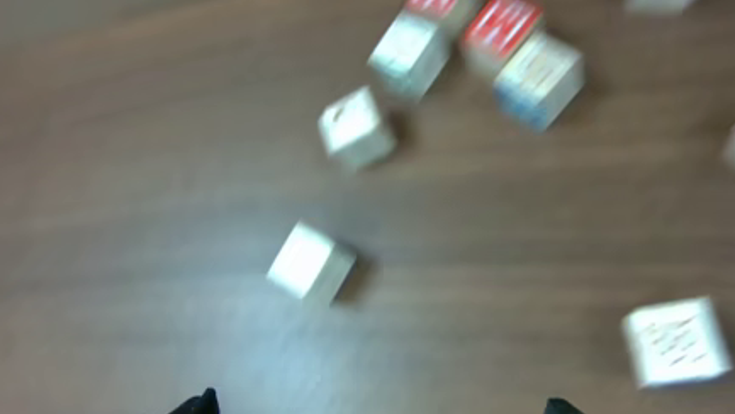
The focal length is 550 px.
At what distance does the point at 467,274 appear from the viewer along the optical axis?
0.29 metres

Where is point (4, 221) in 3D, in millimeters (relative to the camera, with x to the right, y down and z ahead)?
(-304, 12, 464)

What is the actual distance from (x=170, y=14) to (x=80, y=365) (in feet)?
0.94

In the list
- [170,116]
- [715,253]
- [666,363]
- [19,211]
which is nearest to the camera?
[666,363]

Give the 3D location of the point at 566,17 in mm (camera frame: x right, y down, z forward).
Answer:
(116, -110, 320)

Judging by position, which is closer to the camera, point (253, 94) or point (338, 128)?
point (338, 128)

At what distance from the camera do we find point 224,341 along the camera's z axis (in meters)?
0.34

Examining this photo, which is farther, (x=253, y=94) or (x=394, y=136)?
(x=253, y=94)

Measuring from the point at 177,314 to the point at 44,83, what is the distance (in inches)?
11.36

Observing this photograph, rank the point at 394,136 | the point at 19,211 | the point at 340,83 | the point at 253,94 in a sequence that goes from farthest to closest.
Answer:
the point at 19,211 > the point at 253,94 > the point at 340,83 > the point at 394,136

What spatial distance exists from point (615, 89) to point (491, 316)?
139 mm

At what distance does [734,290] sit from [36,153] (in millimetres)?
514

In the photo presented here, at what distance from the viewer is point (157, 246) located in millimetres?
386

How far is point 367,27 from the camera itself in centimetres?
37.7

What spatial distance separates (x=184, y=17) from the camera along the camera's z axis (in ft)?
1.51

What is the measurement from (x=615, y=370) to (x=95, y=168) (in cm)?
39.5

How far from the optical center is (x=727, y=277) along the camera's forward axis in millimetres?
243

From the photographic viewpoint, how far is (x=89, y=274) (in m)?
0.40

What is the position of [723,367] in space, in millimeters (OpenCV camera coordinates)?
(139, 63, 209)

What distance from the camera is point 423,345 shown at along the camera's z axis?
0.947ft

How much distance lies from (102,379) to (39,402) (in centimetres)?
5.8

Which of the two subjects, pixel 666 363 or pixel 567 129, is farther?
pixel 567 129

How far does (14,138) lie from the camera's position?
498mm
